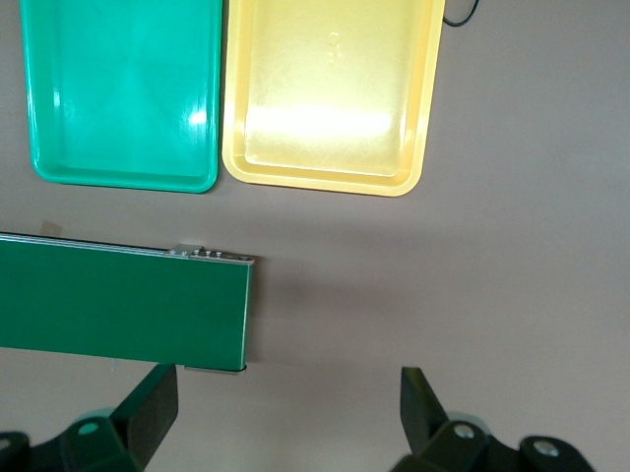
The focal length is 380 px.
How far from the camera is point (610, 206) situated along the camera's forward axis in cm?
53.8

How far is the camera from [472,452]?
96mm

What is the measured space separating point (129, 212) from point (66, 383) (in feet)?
0.989

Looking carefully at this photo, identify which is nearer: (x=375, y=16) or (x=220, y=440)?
(x=375, y=16)

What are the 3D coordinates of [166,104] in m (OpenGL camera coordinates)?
(-0.206, 0.182, -0.518)

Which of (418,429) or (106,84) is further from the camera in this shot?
(106,84)

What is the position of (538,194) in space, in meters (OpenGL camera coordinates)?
(0.314, 0.062, -0.536)

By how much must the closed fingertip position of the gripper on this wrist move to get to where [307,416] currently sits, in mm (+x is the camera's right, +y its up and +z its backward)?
(-5, -225, -440)

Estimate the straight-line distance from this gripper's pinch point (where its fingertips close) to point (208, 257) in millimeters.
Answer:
354

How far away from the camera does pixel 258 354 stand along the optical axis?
1.917ft

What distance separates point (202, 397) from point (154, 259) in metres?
0.255

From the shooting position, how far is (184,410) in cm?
60.4

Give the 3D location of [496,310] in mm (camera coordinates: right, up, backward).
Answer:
(268, -109, -568)

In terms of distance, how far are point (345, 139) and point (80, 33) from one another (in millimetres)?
380

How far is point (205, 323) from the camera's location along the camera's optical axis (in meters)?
0.502

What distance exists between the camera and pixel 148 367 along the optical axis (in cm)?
59.1

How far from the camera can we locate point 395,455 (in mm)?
614

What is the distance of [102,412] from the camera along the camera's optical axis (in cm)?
60.7

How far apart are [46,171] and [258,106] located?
30.3 cm

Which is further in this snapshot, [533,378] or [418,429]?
[533,378]

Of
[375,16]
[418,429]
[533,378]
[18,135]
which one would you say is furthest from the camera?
[533,378]

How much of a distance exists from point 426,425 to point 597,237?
57.3cm

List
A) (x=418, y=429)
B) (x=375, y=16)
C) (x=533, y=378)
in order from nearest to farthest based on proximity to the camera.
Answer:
(x=418, y=429) < (x=375, y=16) < (x=533, y=378)

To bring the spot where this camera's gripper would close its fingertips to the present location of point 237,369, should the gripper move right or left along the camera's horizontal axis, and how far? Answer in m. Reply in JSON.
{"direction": "left", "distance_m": 0.097}

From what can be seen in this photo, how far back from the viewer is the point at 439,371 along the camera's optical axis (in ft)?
1.924

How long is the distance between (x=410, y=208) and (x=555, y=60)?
0.272 meters

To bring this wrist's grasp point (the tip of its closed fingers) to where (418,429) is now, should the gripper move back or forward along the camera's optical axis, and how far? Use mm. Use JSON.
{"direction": "back", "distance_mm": 43}
